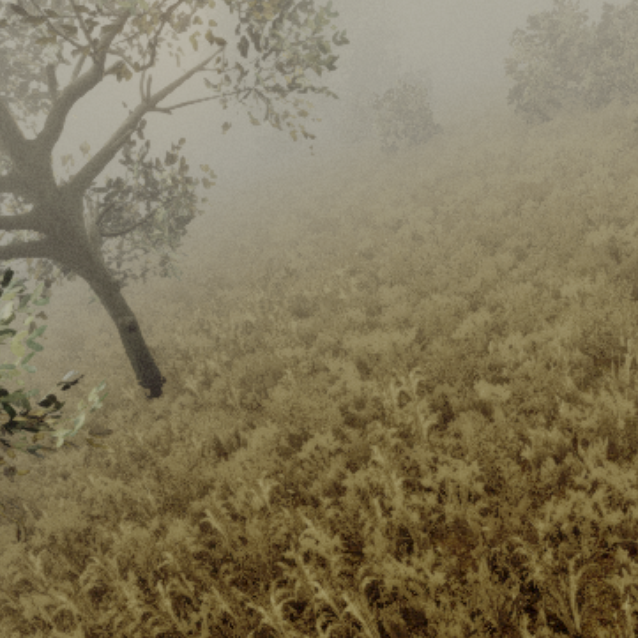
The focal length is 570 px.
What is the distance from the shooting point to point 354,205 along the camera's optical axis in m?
16.6

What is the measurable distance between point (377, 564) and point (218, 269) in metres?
14.6

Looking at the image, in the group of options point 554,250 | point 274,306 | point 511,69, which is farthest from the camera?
point 511,69

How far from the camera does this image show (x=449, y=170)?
1786 cm

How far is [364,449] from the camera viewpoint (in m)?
6.22

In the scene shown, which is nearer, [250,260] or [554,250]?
[554,250]

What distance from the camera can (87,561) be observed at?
588 cm

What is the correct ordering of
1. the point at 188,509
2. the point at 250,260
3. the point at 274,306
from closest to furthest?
the point at 188,509
the point at 274,306
the point at 250,260

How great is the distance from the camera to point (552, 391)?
5754 millimetres

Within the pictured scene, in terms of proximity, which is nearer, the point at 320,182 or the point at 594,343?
the point at 594,343

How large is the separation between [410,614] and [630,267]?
223 inches

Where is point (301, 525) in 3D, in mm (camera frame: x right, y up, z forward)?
(-162, -1919, 5061)

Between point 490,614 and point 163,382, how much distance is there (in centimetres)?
762

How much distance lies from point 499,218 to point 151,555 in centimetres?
951

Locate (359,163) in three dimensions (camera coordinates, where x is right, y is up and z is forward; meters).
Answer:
(1.96, 7.28, 27.78)

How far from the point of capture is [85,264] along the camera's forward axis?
31.7 feet

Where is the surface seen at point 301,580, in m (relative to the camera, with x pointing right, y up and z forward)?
(-0.14, -2.09, 4.33)

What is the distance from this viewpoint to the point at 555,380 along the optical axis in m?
5.90

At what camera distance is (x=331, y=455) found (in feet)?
22.3

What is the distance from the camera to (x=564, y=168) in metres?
13.3

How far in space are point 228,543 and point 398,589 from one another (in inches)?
83.3

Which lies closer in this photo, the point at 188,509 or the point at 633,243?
the point at 188,509

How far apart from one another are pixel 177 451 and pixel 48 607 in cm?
222
